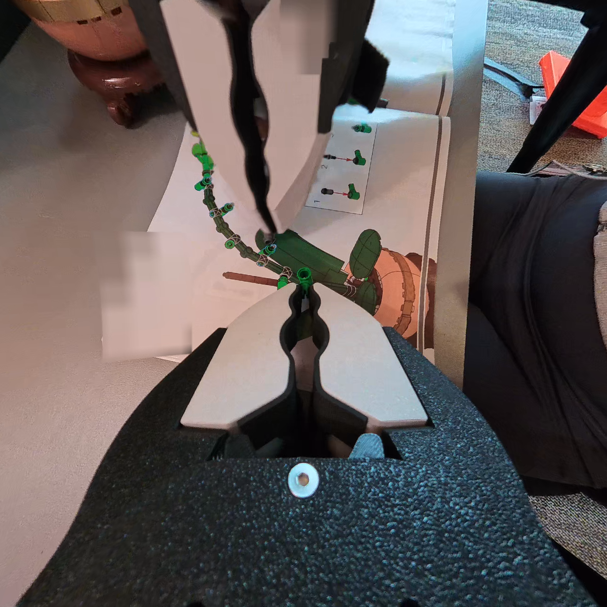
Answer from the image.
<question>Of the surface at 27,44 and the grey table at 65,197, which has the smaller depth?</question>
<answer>grey table at 65,197</answer>
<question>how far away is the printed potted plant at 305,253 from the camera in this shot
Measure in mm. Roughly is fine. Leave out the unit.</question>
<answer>153</answer>
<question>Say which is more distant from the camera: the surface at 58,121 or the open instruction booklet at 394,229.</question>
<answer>surface at 58,121</answer>
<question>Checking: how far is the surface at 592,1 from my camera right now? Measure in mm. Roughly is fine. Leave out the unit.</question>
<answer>230</answer>
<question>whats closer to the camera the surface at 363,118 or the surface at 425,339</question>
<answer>surface at 425,339</answer>
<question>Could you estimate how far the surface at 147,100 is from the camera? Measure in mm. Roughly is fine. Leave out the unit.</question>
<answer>190</answer>
